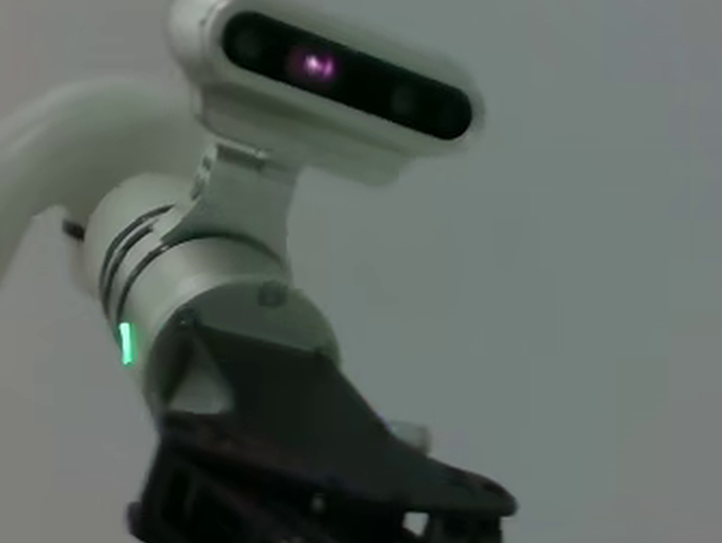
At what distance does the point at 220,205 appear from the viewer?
448 mm

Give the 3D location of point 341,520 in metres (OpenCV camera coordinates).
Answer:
(-0.005, 0.067, 0.351)

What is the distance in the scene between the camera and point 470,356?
81.8 cm

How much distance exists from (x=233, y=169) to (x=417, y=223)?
0.38 m

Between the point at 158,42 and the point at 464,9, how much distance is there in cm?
18.8

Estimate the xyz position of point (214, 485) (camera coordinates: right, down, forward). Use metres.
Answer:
(-0.039, 0.058, 0.350)

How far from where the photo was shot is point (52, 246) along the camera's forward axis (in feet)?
2.52

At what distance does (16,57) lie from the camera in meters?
0.76

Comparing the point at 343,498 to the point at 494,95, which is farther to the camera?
the point at 494,95

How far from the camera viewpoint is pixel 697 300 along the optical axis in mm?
847

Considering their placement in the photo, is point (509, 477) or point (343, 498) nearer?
point (343, 498)

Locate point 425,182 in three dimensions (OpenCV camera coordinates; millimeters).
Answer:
(40, -56, 811)

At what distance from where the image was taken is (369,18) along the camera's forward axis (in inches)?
31.56

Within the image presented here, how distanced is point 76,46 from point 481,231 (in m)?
0.27

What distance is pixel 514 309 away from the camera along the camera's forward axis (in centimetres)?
82.3

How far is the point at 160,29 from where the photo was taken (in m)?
0.78

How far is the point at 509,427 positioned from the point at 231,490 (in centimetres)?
49.3

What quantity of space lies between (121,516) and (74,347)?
10.4cm

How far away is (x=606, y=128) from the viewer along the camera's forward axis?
2.733 ft

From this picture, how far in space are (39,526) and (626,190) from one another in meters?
0.42
